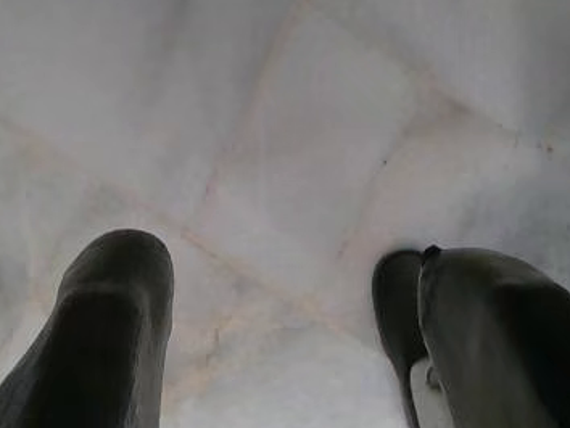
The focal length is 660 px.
<question>distance camera the point at <235, 161></question>
<answer>67.1 centimeters</answer>
<question>How far does the camera sit from the point at <260, 179>?</question>
<answer>67.1 centimeters</answer>
<question>I'm wondering how far the point at <235, 161> is from the point at <422, 213>.</question>
<answer>19.7 centimeters</answer>
<question>Tell me the distance from the viewpoint to the point at <546, 221>.</question>
<answer>65.7 centimeters</answer>
<question>Work out how far the point at <377, 63> is from the camera's viewpoint.</question>
<answer>65.5 centimeters</answer>
